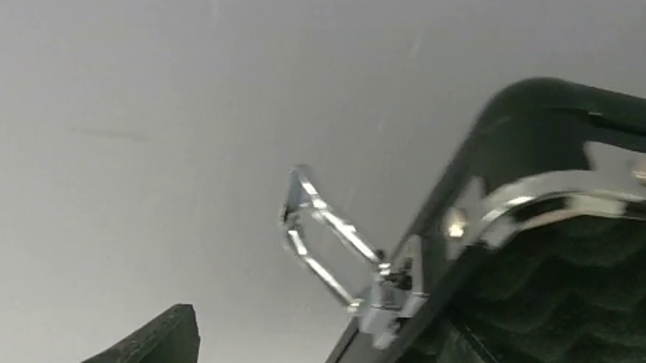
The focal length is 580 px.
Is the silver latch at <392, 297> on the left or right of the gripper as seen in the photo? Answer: Right
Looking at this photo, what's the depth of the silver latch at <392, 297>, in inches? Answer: Around 4.7 in
